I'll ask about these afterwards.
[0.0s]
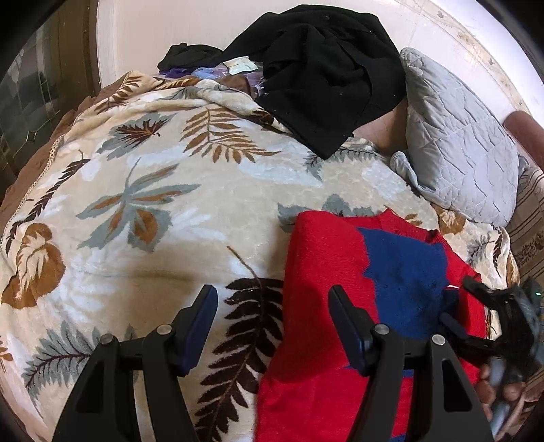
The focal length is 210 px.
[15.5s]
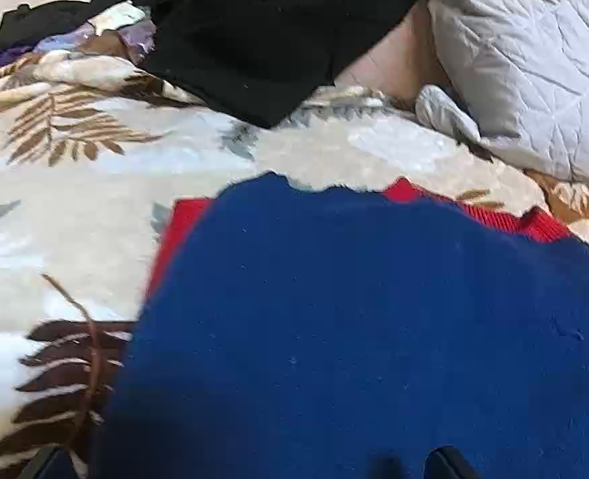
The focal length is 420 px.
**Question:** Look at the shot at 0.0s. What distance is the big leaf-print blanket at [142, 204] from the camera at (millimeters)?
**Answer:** 210 millimetres

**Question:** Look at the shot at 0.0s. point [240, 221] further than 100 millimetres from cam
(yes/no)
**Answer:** Yes

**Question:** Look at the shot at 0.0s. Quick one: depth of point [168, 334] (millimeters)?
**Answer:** 65 millimetres

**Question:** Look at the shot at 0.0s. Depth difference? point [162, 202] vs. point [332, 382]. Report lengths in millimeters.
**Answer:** 74 millimetres

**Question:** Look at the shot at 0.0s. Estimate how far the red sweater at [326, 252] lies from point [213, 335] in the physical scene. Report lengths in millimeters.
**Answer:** 126 millimetres

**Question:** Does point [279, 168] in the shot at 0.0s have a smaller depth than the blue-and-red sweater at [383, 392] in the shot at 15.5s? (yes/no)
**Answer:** No

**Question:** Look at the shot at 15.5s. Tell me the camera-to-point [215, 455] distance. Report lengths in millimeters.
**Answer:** 116 millimetres

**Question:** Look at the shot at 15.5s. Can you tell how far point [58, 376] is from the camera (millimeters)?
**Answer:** 150 millimetres

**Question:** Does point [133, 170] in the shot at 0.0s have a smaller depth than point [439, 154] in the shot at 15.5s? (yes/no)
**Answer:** Yes

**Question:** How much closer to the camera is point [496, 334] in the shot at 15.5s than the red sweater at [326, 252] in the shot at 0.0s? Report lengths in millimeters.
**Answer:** 26 millimetres

